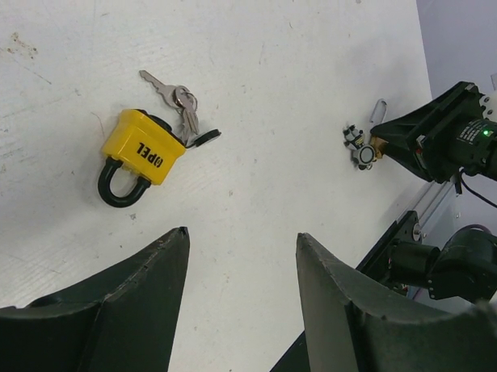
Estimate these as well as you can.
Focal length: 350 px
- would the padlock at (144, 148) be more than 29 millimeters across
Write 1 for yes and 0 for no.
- 1
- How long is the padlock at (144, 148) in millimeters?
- 68 millimeters
